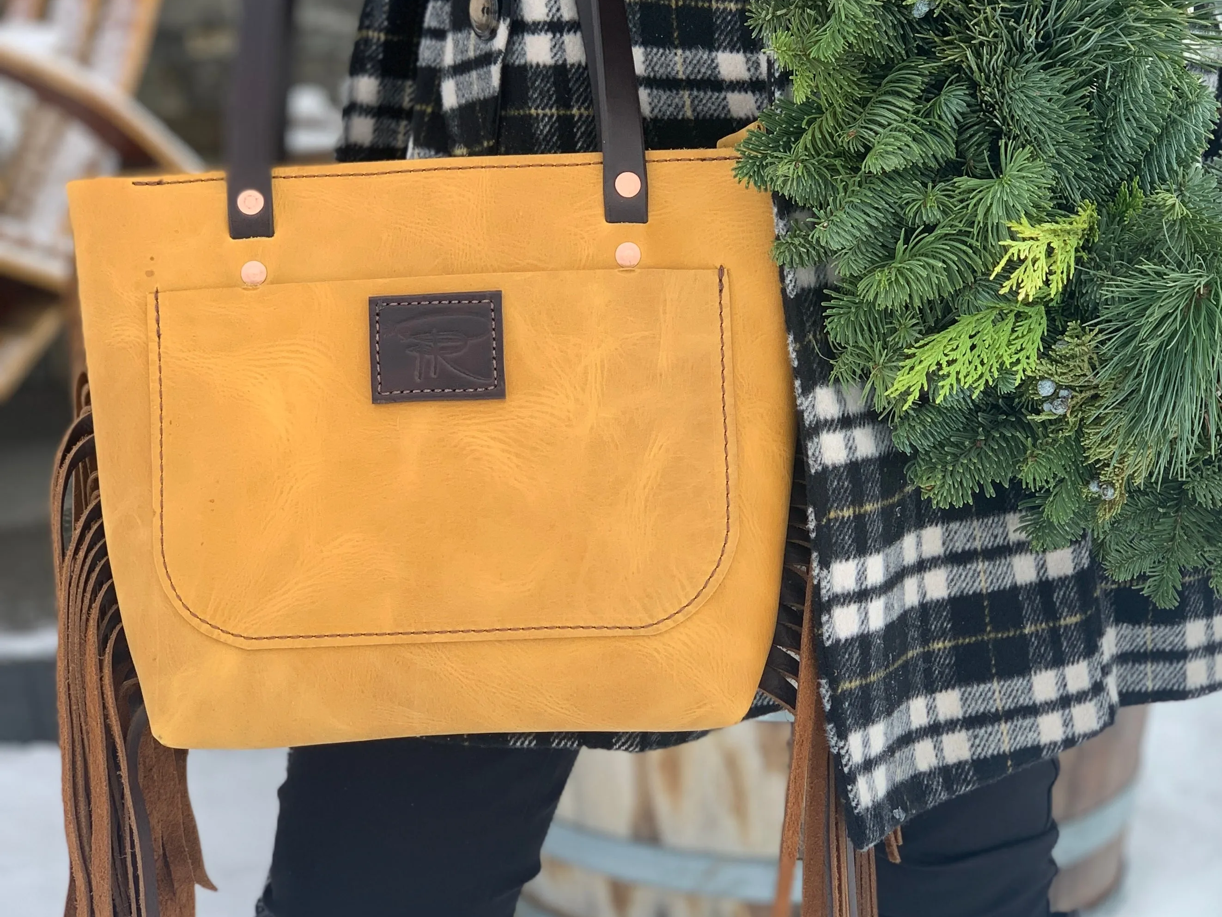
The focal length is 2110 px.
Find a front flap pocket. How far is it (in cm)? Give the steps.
Position in the image: (447, 466)
Edge pixels: (154, 474), (732, 449)
Size in pixels = √((732 − 154)² + (474 − 449)²) = 579 px
Real size ≈ 29.3 cm
Distance from the camera = focal length × real size / size in pixels = 2110 × 29.3 / 579 = 106.8 cm
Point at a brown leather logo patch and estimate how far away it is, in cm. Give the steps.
Position in the image: (436, 346)
Edge pixels: (369, 350), (503, 343)
Size in pixels = √((503 − 369)² + (350 − 343)²) = 134 px
Real size ≈ 6.7 cm
Distance from the camera = focal length × real size / size in pixels = 2110 × 6.7 / 134 = 105.5 cm
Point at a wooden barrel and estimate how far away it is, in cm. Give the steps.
Position in the image: (715, 860)
Edge pixels: (520, 899), (1129, 793)
Size in pixels = √((1129 − 520)² + (899 − 793)²) = 618 px
Real size ≈ 49.9 cm
Distance from the camera = focal length × real size / size in pixels = 2110 × 49.9 / 618 = 170.4 cm
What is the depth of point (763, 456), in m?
1.080
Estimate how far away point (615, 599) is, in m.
1.071
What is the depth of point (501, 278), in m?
1.065
